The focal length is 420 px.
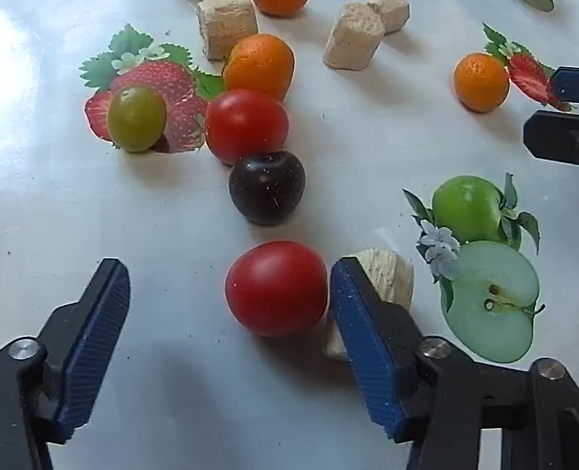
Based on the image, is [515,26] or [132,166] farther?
[515,26]

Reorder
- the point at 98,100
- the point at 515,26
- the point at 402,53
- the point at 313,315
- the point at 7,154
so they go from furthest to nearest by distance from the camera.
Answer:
the point at 515,26
the point at 402,53
the point at 98,100
the point at 7,154
the point at 313,315

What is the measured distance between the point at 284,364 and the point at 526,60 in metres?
0.286

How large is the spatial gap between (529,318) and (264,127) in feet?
0.477

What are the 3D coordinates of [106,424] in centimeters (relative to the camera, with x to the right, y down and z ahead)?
(-5.5, 6.4, 11.7)

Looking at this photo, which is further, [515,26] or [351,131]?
[515,26]

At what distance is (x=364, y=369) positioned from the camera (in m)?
0.096

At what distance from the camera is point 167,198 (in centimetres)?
15.9

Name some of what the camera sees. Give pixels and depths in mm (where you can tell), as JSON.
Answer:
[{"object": "green grape-like fruit", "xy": [135, 118], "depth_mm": 151}, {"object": "dark plum", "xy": [267, 186], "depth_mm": 145}, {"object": "red tomato", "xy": [276, 289], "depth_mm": 123}, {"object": "tan block", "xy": [381, 279]}]

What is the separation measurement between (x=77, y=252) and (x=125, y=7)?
0.160 m

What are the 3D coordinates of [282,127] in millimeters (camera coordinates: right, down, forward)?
(-3, -42, 161)

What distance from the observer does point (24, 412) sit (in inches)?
2.29

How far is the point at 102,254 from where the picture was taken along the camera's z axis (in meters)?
0.142

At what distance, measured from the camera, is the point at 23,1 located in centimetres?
19.8

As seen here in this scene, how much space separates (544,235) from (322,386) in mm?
139

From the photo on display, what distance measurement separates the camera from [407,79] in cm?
22.3

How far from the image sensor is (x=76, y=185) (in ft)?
0.498

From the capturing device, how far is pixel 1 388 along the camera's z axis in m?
0.061
